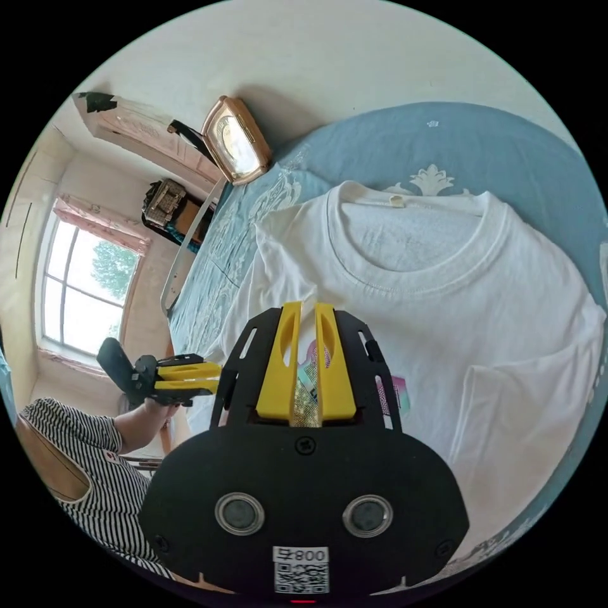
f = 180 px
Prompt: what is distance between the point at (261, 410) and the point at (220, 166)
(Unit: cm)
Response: roughly 100.6cm

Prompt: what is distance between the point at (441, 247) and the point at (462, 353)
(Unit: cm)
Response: roughly 9.6cm

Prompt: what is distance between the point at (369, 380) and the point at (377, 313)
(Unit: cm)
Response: roughly 10.7cm

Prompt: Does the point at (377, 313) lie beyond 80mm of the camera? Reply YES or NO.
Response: YES

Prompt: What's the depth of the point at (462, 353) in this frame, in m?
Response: roughly 0.106m

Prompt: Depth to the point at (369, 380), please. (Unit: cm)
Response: roughly 6.9cm

